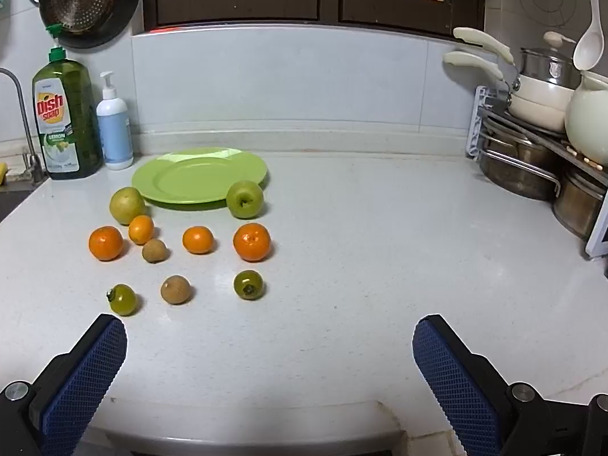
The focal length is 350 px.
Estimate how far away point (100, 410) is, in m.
0.215
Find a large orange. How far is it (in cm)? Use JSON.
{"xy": [250, 241], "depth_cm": 37.0}
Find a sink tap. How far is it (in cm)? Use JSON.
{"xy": [32, 161], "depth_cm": 59.6}
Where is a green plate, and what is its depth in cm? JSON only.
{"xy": [200, 174], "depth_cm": 59.1}
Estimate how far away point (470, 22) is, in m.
0.624
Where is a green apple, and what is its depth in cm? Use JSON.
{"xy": [243, 197], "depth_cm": 44.6}
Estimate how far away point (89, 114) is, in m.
0.570
